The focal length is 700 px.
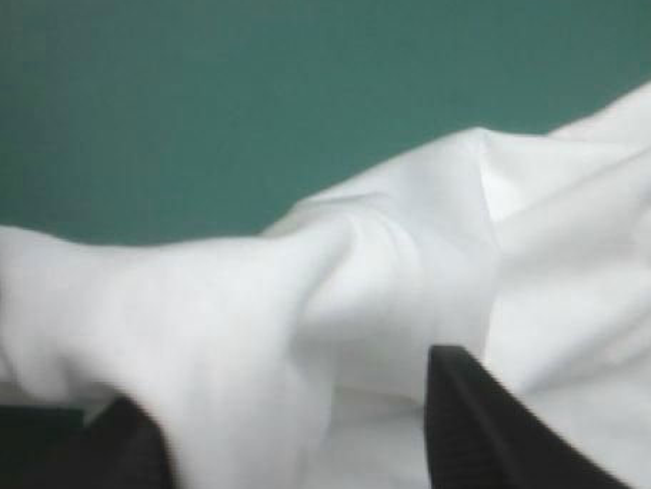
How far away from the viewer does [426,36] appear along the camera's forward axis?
11.66 inches

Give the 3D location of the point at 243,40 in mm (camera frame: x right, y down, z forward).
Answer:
(-32, -81, 275)

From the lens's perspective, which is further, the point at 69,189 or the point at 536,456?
the point at 69,189

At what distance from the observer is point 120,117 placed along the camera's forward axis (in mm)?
250

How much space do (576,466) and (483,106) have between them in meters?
0.23

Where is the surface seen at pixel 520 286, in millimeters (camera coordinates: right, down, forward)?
(61, 13, 223)

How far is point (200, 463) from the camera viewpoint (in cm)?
10.6

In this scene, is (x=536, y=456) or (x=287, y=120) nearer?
(x=536, y=456)

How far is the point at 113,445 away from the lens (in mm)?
85

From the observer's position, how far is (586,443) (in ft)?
0.77

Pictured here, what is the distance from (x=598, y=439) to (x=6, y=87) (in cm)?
23.2

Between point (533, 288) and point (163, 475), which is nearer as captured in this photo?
point (163, 475)

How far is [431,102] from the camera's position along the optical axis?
0.930 feet

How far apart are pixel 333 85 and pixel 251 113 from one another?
3.6 centimetres

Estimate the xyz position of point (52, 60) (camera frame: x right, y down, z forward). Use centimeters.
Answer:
(-9.9, -6.7, 25.3)

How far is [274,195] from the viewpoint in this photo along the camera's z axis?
252mm

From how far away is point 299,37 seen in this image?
282 millimetres

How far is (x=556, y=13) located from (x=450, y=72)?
6.7cm

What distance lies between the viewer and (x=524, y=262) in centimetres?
22.3

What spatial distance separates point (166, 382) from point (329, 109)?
0.19m

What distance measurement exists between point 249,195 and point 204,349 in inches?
5.56
